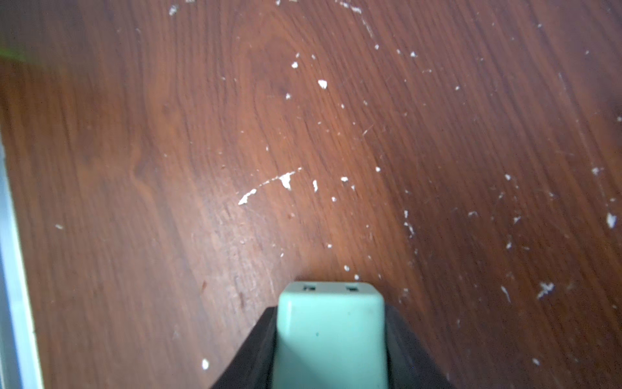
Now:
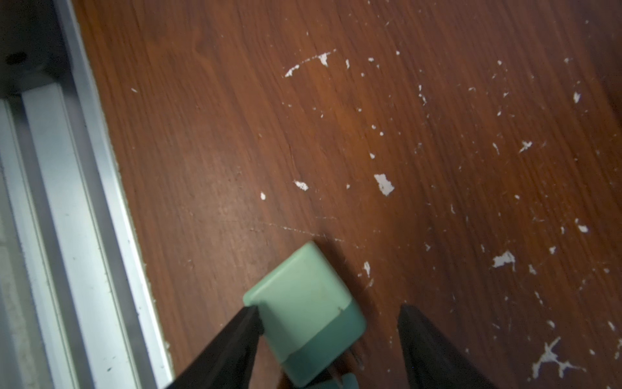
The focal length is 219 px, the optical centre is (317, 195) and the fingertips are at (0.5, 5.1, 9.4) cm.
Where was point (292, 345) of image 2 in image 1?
out of view
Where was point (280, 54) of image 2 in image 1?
[233, 176]
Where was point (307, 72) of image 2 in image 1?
[265, 198]
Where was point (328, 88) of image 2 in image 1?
[290, 219]
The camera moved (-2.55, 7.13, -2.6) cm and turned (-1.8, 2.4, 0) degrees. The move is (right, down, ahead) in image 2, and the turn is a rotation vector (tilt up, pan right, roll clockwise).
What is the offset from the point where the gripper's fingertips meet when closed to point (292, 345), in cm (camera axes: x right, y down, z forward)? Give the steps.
Match in image 1: out of view, so can't triangulate
Depth ≈ 9.6 cm
Right of the camera ≈ -1.1 cm
Down from the camera ≈ 6.2 cm
From the fingertips = (right, down, depth) − fingertips = (-1.1, 6.2, 9.6) − (0.5, 5.1, 9.4) = (-1.6, 1.1, 0.2) cm
Would the fingertips close on that exact spot? maybe
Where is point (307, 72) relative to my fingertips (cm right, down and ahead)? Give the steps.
Match in image 1: (265, 198)
Lens distortion: small
Corrected for the turn = (265, 198) rotated by (1.8, -2.4, 0) degrees = (255, 191)
Disparity in y = 191 − 72 = 119 px
Pixels from centre = 191 − 195 = -4 px
Depth = (focal length × move down − pixels from centre × move ahead) / disparity = (219 × 7.13 − (-4) × (-2.6)) / 119 = (1561.47 − 10.4) / 119 = 1551.07 / 119 = 13.0 cm
Right of the camera ≈ -0.6 cm
Down from the camera ≈ -6.8 cm
From the fingertips = (right, down, depth) − fingertips = (-0.6, -6.8, 13.0) − (0.5, 5.1, 9.4) = (-1.1, -11.9, 3.6) cm
Would the fingertips close on that exact spot? no
